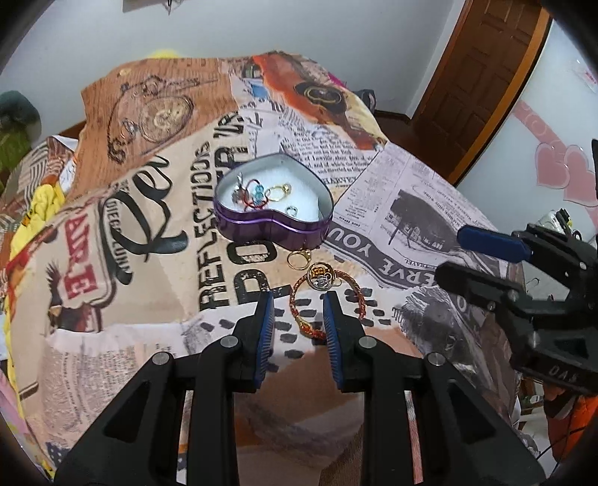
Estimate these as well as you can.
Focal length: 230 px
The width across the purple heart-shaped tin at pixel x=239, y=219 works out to 4.0 in.
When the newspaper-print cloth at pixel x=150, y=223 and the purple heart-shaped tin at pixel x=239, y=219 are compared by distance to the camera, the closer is the purple heart-shaped tin.
